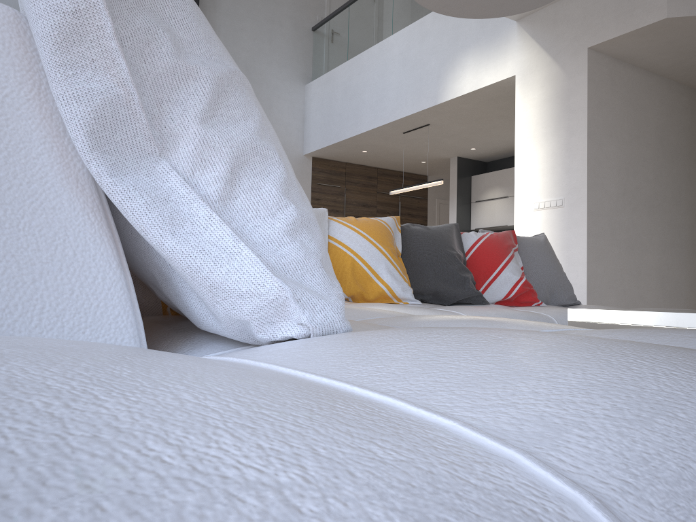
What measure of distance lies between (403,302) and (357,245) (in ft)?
0.98

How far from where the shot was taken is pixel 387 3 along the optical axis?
24.4ft

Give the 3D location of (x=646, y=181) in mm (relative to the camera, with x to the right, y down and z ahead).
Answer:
(2591, -688, 5241)

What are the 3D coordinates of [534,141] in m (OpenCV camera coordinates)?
(1.63, -1.05, 5.26)

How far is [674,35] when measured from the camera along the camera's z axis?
459cm

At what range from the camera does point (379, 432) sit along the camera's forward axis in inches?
8.1

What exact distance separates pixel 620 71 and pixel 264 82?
16.5ft

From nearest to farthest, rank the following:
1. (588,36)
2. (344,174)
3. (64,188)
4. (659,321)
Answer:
(64,188) → (659,321) → (588,36) → (344,174)

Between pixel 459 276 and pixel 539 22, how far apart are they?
358 centimetres

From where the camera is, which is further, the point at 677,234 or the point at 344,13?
the point at 344,13

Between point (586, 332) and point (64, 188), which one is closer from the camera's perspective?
point (64, 188)

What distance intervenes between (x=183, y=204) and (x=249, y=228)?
7 centimetres

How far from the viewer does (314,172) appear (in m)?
8.99

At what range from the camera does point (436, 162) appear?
913 centimetres

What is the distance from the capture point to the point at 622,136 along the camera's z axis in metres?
5.07

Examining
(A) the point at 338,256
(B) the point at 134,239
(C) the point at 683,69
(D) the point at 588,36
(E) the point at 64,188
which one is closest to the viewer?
(E) the point at 64,188

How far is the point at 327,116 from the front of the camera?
8337mm

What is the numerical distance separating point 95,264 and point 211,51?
237 mm

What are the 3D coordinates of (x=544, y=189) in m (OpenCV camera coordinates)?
(1.68, -0.61, 5.15)

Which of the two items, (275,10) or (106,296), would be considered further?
(275,10)

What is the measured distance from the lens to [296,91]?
29.1 feet

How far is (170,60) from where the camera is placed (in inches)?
21.6

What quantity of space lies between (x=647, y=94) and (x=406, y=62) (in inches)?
104
